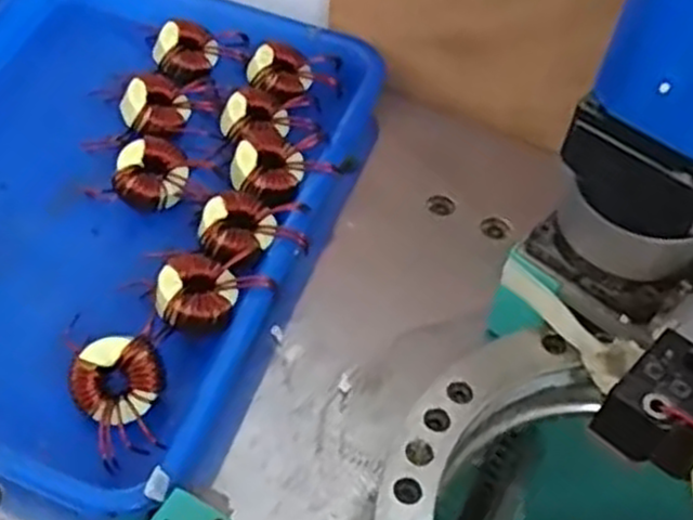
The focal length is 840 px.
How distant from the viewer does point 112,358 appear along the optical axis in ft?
1.224

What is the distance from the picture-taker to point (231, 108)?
0.494 m

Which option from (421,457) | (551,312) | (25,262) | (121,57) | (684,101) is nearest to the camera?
(684,101)

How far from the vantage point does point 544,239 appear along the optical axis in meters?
0.382

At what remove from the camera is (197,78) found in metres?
0.523

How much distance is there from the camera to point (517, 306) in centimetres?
42.7

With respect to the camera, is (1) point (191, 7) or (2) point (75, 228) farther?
(1) point (191, 7)

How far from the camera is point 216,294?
0.403 metres

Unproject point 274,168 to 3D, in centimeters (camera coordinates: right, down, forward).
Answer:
(-4.1, -5.1, 46.6)

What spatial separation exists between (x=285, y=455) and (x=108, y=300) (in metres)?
0.122

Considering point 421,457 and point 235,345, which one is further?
point 235,345

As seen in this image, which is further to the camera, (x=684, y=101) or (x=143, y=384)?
(x=143, y=384)

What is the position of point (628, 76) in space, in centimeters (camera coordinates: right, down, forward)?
(9.8, -6.4, 30.4)

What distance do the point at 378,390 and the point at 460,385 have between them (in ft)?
0.165

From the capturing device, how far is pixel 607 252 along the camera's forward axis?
0.367 metres

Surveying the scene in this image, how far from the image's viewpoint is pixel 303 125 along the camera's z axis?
505mm

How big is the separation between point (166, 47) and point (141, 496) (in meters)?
0.299

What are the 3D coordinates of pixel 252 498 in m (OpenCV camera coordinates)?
(-0.042, 0.108, 0.377)

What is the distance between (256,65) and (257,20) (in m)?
0.045

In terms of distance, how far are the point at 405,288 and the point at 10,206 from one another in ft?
0.763

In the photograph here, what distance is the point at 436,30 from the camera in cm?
54.0

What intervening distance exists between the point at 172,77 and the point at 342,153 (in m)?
0.123

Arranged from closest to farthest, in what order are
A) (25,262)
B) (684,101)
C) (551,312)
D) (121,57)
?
(684,101) → (551,312) → (25,262) → (121,57)
